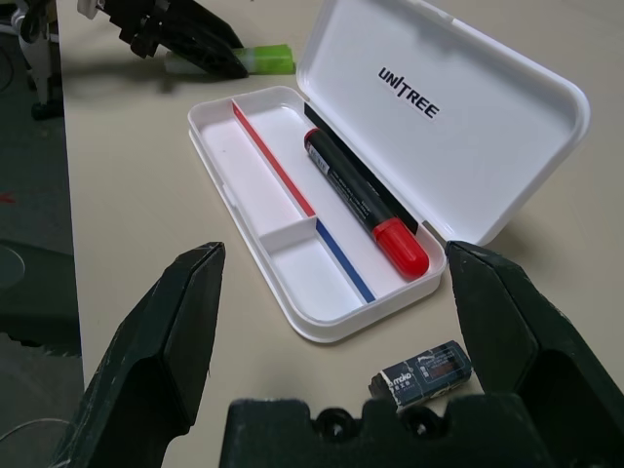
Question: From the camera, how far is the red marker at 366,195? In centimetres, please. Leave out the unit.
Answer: 22.1

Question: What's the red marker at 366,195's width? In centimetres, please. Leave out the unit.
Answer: 1.7

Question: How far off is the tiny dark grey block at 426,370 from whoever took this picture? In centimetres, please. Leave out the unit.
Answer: 15.8

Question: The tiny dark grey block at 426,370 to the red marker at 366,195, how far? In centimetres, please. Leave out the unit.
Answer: 10.2

